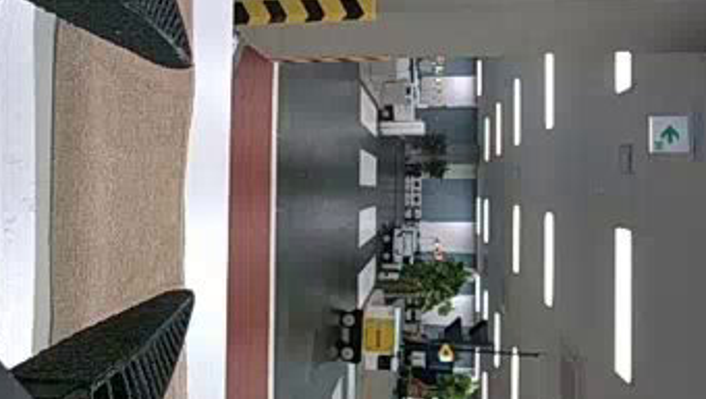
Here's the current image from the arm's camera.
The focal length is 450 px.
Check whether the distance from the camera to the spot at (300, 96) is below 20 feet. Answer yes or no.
Yes.
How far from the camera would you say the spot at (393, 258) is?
Around 30.9 feet.
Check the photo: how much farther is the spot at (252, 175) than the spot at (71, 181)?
Around 8.1 feet.
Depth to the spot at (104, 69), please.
Around 1.1 feet.
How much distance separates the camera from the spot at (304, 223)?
Around 12.8 feet.
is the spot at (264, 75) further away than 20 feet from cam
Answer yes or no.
No.
